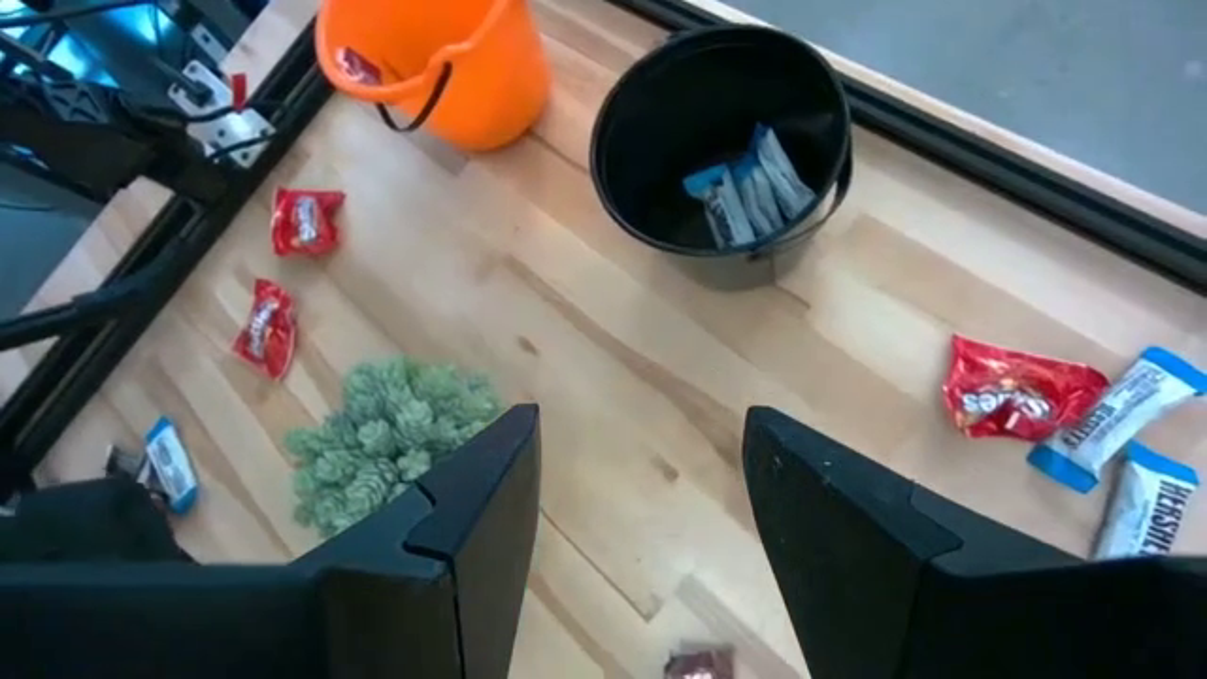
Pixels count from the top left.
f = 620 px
If someone meant to list the red packet at (266, 340) and the red candy at (1015, 393) from right to left but mistakenly went left to right, which would they name first, the red packet at (266, 340) or the red candy at (1015, 393)?
(A) the red candy
(B) the red packet
-> B
Suppose a leash fixed at the camera lets a toy go as far as the red candy at (1015, 393) at most. Could the toy get to the red packet at (266, 340)?
(A) yes
(B) no
-> B
If the picture were reflected across its vertical centre line, is the red packet at (266, 340) then to the left or right of the red candy at (1015, 393)?
(A) left
(B) right
-> B
